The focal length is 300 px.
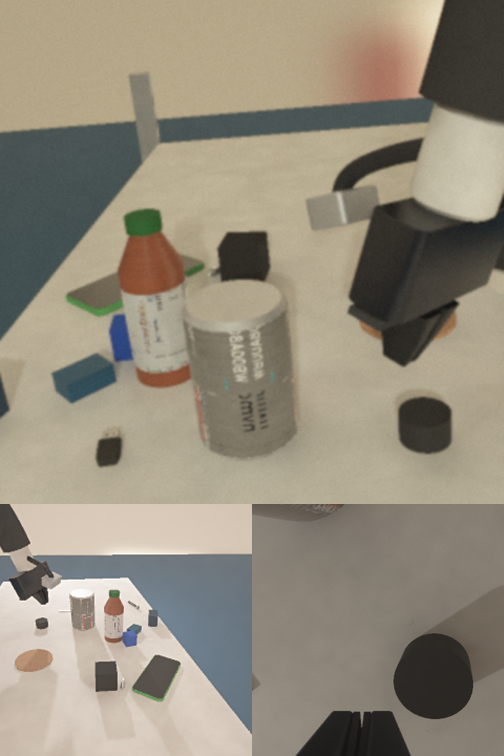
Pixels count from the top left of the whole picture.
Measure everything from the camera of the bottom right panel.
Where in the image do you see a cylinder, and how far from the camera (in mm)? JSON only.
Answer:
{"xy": [434, 677], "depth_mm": 134}

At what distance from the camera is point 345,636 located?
16.3cm

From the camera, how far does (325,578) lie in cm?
15.7

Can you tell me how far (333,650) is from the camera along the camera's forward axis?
167mm

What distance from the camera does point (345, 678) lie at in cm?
17.0

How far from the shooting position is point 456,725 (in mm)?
162

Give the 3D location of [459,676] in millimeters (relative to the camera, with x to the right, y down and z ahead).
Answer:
(37, 21, 131)

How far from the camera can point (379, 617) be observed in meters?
0.156

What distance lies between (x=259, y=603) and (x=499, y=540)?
13.0cm

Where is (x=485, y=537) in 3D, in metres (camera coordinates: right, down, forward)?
(0.049, -0.042, 0.134)

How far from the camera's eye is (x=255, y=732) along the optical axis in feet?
0.646

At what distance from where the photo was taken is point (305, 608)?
0.164 meters
